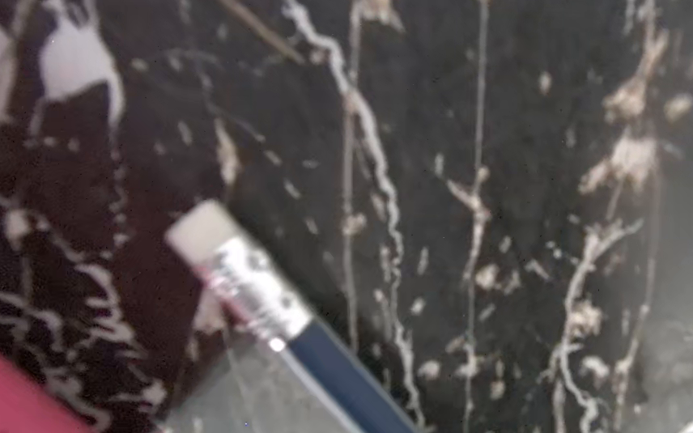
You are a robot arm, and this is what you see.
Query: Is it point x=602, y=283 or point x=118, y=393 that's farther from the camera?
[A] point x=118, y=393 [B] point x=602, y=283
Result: [A] point x=118, y=393
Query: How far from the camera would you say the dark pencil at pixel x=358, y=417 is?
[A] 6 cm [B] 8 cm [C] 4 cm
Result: [B] 8 cm
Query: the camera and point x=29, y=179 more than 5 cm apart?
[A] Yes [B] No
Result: [A] Yes
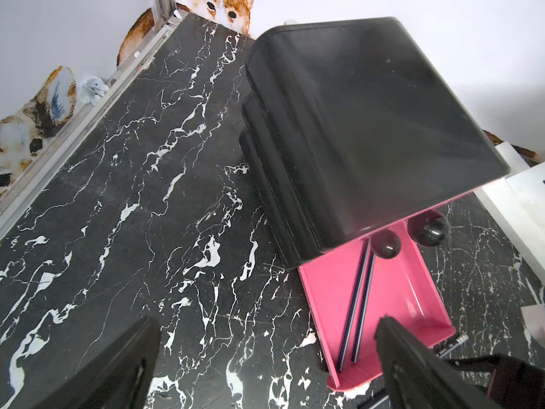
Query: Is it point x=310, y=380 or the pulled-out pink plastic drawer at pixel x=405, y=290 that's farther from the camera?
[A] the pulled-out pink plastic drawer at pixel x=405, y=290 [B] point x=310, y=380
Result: [A] the pulled-out pink plastic drawer at pixel x=405, y=290
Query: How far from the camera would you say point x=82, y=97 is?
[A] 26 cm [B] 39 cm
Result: [B] 39 cm
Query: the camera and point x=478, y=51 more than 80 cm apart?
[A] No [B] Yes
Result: [A] No
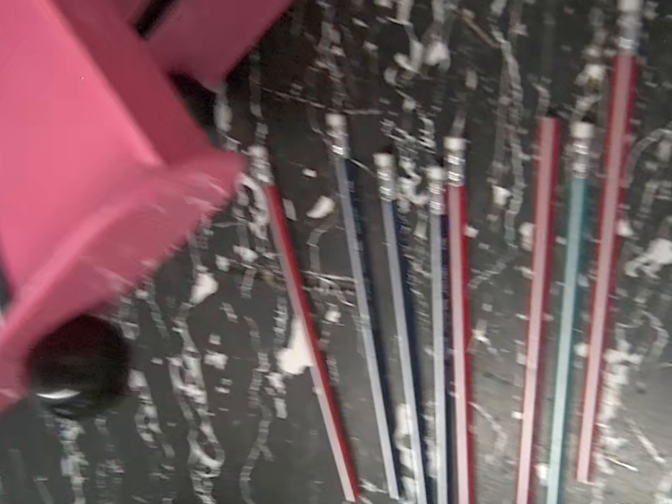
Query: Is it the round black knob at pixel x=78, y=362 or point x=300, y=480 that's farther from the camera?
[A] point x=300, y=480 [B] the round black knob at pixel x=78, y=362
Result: [A] point x=300, y=480
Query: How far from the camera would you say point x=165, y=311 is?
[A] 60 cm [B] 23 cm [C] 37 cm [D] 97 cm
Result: [C] 37 cm
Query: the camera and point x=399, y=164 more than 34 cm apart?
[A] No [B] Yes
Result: [A] No
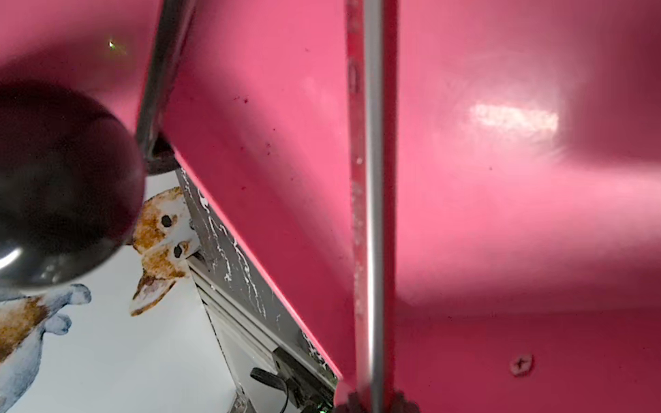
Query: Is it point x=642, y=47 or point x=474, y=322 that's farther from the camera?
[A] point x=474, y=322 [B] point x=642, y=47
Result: [A] point x=474, y=322
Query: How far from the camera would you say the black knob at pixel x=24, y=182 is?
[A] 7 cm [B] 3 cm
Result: [A] 7 cm
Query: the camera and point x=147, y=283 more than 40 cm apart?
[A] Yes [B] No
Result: [A] Yes
